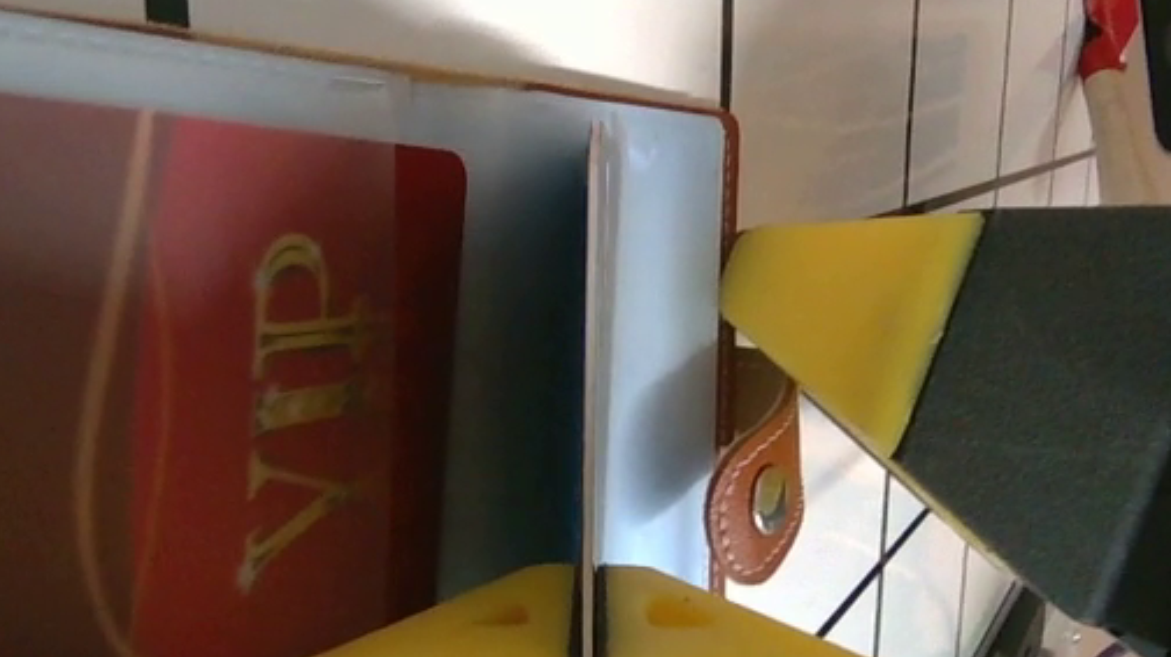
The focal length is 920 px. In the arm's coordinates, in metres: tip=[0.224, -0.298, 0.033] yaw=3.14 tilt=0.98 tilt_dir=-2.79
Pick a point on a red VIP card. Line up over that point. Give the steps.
Red VIP card: pixel (145, 344)
Going straight down, the gripper lands at: (464, 562)
Error right in the image ≈ -0.036 m
Error up in the image ≈ 0.033 m
Image right, in the arm's axes = (cos(yaw), sin(yaw)) = (cos(3.14), sin(3.14)) = (-1.000, 0.002)
Image up, in the arm's axes = (-sin(yaw), cos(yaw)) = (-0.002, -1.000)
Move = error right × image right + error up × image up = -0.036 × (-1.000, 0.002) + 0.033 × (-0.002, -1.000) = (0.036, -0.033) m
Goal = tip + move = (0.224, -0.298) + (0.036, -0.033) = (0.260, -0.331) m
Distance to move = √(0.036² + (-0.033)²) = 0.049 m
Already lined up (within 0.02 m)? 0.049 ≥ 0.02, so no
